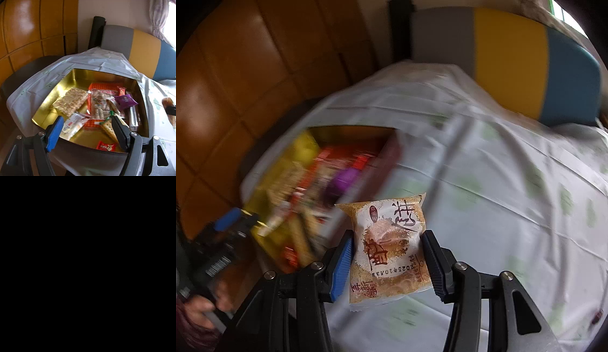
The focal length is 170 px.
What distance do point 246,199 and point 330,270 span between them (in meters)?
0.482

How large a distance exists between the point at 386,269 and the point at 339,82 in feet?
3.996

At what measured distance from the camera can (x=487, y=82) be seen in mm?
590

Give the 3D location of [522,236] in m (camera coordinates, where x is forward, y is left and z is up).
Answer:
(0.162, -0.182, -0.065)

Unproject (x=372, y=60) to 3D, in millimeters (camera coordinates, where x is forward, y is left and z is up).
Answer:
(1071, 131, 1052)

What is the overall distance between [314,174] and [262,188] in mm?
171

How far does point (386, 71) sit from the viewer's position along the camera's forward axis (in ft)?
2.153

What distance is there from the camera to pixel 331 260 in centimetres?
8.1

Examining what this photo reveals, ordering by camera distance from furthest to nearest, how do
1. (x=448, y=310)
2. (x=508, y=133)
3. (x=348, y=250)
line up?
1. (x=508, y=133)
2. (x=448, y=310)
3. (x=348, y=250)

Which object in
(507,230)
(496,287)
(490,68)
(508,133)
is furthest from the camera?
(490,68)

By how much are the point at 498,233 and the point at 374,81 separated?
669 mm

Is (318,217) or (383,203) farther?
(318,217)

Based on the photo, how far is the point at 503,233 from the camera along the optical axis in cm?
17.3

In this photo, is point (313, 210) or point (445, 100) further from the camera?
point (445, 100)

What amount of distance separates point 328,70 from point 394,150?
1.013 meters

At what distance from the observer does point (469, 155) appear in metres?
0.251

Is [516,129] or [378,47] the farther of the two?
[378,47]

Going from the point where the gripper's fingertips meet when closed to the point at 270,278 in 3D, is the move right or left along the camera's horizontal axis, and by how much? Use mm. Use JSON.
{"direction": "left", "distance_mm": 60}

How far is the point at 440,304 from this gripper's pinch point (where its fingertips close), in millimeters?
111

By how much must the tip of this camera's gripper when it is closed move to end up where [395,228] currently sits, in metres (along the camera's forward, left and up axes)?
(-0.019, -0.004, 0.010)

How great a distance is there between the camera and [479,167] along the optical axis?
0.236 meters

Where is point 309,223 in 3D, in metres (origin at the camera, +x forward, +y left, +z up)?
(0.220, 0.115, -0.051)

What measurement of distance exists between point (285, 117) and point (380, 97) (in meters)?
0.601

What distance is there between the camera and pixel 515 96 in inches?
20.86

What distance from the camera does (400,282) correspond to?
100 mm

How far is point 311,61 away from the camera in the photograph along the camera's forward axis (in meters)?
0.712

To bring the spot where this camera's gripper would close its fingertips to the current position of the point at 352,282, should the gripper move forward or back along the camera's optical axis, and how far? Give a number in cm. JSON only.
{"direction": "back", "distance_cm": 2.9}
